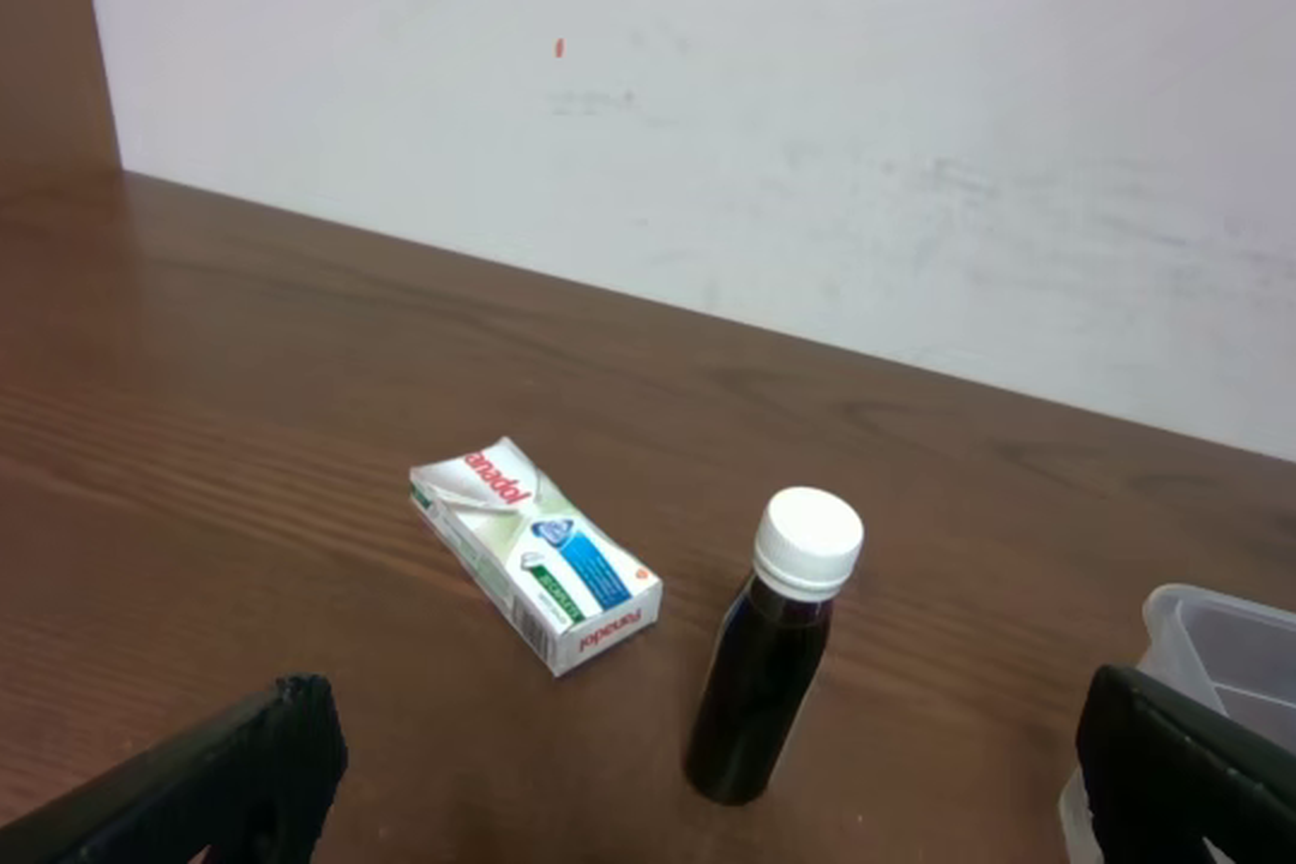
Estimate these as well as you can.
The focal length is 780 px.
Which object has the smaller footprint in reality, the white cap at pixel (812, 526) or the smooth white Panadol packet at pixel (572, 589)? Answer: white cap
Where is the smooth white Panadol packet at pixel (572, 589) relative to the white cap at pixel (812, 526) in the image, left or right? Answer: left
